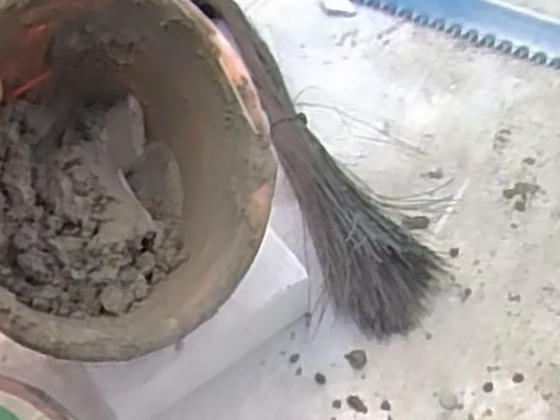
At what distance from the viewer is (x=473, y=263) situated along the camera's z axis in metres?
0.805

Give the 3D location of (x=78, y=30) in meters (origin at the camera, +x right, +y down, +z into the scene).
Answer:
(-0.148, -0.132, 0.619)

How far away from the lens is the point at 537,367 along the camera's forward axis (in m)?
0.741

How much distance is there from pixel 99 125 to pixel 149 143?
0.047m

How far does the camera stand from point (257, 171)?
617mm

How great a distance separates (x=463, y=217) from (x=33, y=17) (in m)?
0.459

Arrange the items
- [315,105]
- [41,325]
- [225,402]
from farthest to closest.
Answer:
[315,105], [225,402], [41,325]

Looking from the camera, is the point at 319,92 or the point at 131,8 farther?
the point at 319,92

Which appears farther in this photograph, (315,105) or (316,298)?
(315,105)

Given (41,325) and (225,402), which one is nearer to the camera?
(41,325)

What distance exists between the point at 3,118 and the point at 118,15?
115mm

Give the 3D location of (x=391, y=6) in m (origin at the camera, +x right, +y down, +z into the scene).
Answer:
(0.135, -0.246, 1.016)

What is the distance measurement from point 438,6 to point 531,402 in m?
0.507

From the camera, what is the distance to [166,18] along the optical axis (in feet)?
2.026

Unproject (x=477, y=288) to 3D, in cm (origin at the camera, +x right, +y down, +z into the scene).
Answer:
(18.6, 7.4, 79.2)

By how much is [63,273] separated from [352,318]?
282 millimetres

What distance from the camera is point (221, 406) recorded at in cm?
72.5

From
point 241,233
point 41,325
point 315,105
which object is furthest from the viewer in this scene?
point 315,105

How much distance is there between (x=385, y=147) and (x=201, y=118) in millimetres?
284

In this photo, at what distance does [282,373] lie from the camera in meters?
0.742

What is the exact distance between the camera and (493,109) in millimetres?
922

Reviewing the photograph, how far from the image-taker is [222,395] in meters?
0.731

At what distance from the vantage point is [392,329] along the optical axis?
2.507 ft
